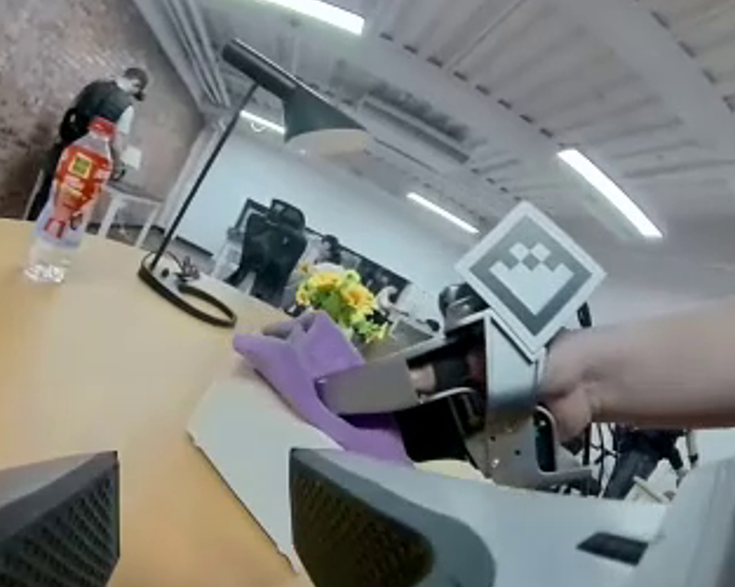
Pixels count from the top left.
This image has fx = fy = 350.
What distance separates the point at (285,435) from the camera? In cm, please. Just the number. 23.3
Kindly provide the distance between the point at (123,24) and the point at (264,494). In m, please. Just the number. 3.866
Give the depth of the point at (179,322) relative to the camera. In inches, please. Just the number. 18.6
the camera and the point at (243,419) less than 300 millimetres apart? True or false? true
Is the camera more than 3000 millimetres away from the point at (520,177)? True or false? true
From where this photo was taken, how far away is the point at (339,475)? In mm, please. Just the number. 101
